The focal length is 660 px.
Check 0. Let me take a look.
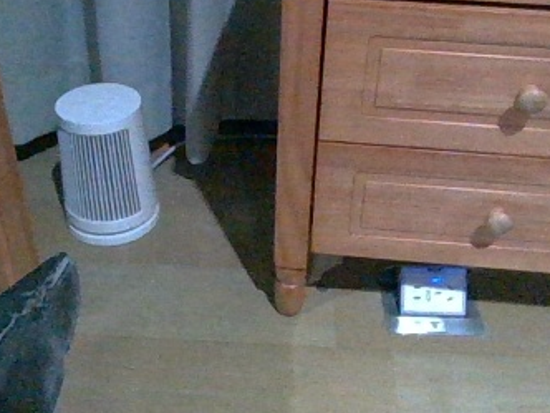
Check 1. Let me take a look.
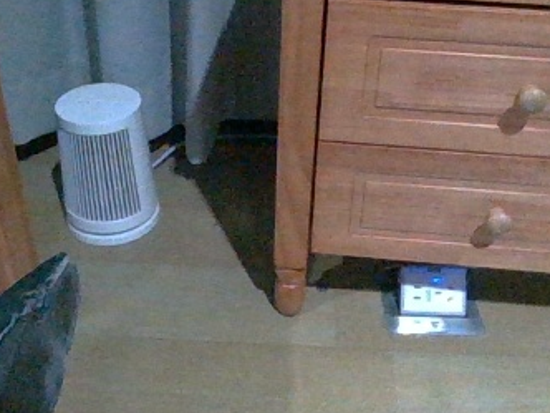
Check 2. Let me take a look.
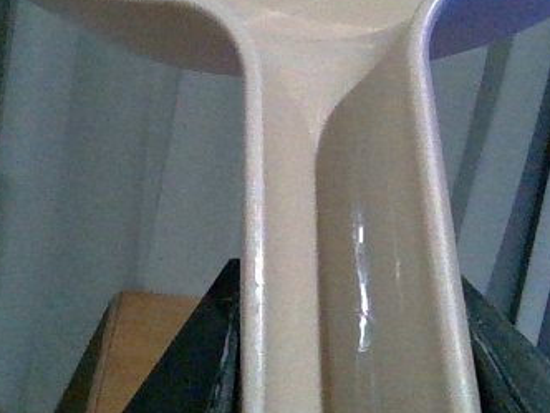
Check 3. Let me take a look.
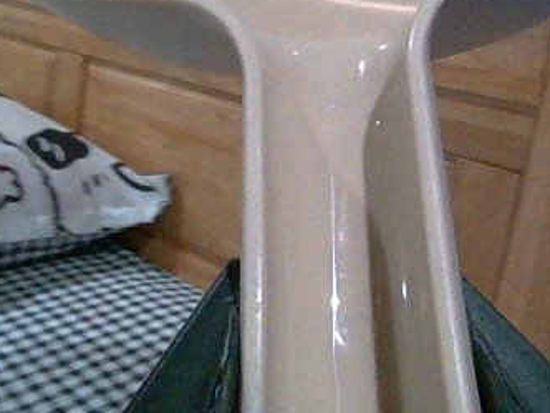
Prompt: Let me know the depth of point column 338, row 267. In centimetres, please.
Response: 9.7

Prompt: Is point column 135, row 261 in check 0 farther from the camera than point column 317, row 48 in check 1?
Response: yes

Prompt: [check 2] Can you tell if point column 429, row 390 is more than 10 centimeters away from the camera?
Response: no

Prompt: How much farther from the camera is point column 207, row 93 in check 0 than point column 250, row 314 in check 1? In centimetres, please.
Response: 15.2

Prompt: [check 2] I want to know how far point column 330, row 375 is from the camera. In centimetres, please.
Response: 9.3

